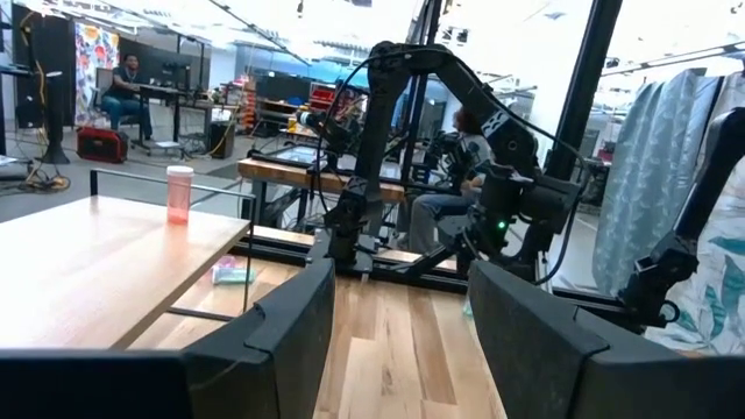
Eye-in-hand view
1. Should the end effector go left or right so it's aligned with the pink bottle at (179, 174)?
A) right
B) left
B
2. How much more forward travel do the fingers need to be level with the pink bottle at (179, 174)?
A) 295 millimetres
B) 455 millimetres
A
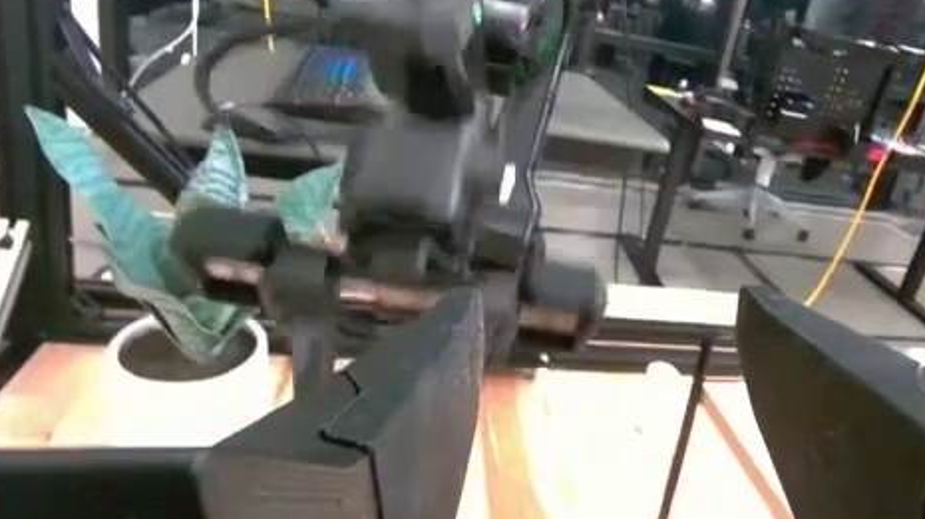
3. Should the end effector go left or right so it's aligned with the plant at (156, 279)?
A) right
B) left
B
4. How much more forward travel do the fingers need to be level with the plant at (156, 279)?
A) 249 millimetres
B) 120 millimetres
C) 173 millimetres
A
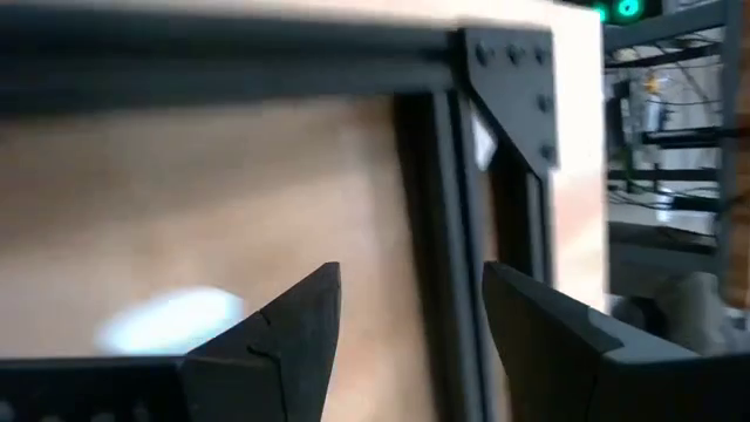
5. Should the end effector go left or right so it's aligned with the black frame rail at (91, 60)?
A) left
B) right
A
